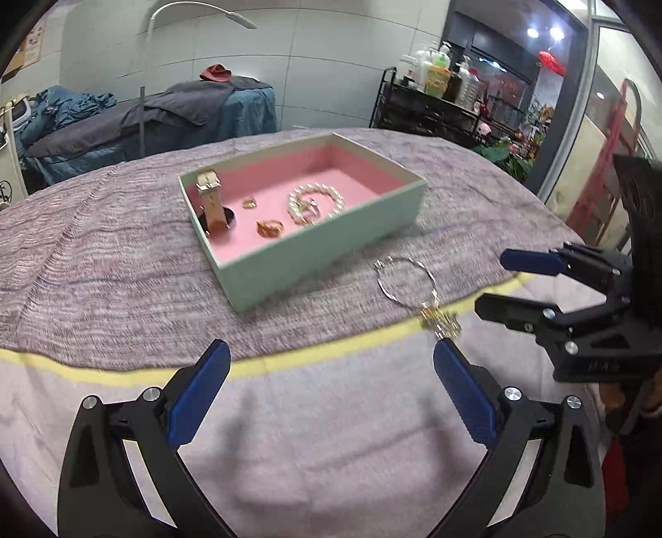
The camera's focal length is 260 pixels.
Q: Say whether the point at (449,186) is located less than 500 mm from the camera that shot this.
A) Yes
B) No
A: A
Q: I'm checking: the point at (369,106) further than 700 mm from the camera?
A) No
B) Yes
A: B
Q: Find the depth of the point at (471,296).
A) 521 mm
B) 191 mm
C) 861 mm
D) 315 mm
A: B
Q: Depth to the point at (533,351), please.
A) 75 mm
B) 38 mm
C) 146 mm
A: C
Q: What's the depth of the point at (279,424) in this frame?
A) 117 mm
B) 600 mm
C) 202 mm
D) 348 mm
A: A
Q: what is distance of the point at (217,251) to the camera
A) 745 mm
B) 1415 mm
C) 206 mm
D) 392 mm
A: C
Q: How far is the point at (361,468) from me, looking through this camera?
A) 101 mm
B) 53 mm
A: A
